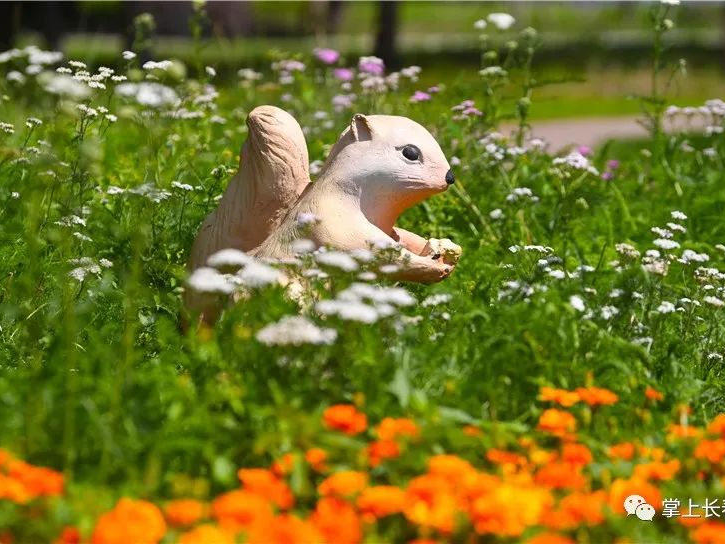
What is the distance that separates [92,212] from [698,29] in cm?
2956

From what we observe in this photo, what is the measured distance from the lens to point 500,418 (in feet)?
13.6

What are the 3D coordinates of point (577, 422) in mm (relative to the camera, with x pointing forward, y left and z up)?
(4240, -701, -491)

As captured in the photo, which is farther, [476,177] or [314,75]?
[314,75]

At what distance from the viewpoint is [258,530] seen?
10.5 ft

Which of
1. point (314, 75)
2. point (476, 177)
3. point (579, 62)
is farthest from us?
point (579, 62)

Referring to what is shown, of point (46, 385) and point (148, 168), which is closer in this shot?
point (46, 385)

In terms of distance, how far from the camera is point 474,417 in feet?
13.2

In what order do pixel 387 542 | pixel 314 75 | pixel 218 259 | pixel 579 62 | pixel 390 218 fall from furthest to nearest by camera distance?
pixel 579 62, pixel 314 75, pixel 390 218, pixel 218 259, pixel 387 542

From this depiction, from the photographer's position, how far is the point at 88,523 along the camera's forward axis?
10.5ft

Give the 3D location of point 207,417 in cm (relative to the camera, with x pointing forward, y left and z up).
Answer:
(372, 44, -42)

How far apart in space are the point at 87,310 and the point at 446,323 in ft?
4.37

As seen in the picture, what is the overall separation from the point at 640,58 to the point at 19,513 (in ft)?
71.9

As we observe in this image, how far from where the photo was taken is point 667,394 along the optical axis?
14.1ft

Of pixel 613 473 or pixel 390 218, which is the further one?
pixel 390 218

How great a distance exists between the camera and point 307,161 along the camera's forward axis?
5.02m

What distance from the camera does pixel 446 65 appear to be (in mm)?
24167

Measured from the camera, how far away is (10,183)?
21.5 feet

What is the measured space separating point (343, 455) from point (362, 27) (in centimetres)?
3785

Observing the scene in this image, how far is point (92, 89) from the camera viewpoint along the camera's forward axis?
5938mm

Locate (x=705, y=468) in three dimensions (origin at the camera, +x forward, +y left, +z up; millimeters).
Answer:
(3875, -1022, -586)

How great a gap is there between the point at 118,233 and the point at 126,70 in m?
1.74

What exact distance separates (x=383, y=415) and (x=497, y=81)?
3.80 m
